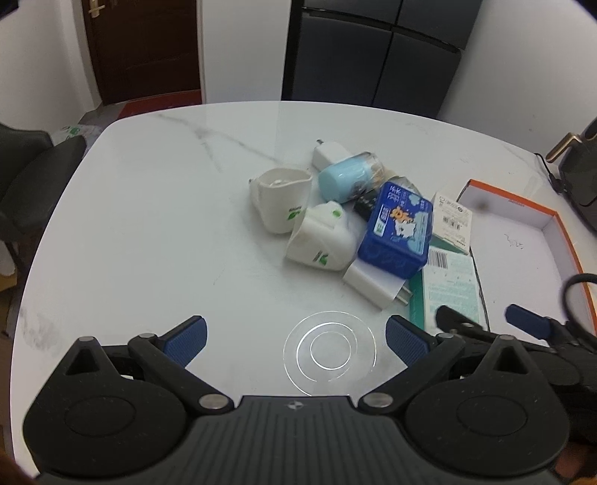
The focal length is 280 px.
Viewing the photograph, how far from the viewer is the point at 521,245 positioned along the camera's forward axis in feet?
1.066

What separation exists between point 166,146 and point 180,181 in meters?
0.088

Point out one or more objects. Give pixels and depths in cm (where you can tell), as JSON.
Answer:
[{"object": "blue cartoon-printed case", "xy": [397, 235], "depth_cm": 22.8}, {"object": "light blue swab jar", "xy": [347, 175], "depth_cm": 28.4}, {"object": "white marble table", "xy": [149, 224], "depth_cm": 27.3}, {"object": "black chair", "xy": [34, 175]}]

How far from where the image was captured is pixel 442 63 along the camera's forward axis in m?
0.973

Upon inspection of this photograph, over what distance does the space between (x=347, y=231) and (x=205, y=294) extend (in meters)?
0.138

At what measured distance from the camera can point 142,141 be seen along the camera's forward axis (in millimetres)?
349

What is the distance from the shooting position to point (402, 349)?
119mm

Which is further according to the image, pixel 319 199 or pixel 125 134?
pixel 125 134

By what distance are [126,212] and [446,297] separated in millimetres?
351

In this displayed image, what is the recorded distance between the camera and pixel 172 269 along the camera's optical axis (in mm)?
249

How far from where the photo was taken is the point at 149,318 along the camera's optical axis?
22.1 cm

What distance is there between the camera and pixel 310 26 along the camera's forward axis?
2.736 ft

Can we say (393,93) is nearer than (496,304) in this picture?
No

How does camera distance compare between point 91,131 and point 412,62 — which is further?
point 91,131

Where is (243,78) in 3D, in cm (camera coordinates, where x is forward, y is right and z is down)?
(99.3, -22.8, -75.5)

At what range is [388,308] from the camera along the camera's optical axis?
0.253m

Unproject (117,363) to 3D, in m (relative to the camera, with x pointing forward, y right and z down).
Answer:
(0.080, -0.065, 0.039)

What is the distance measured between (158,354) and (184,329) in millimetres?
34
